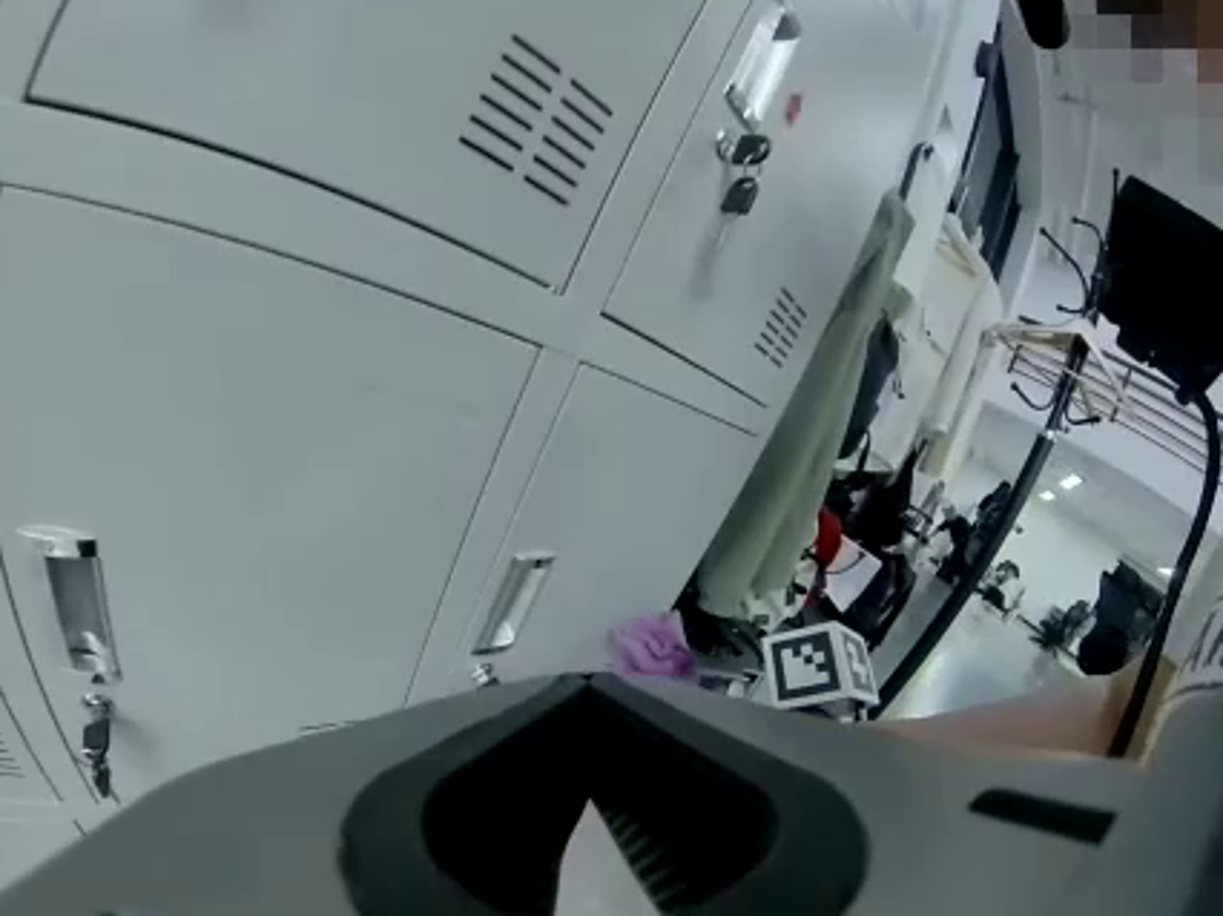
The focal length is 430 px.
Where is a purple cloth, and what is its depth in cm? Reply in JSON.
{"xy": [650, 644], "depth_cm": 41.8}
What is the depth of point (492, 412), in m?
0.244
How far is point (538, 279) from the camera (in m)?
0.220
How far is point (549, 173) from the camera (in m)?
0.192
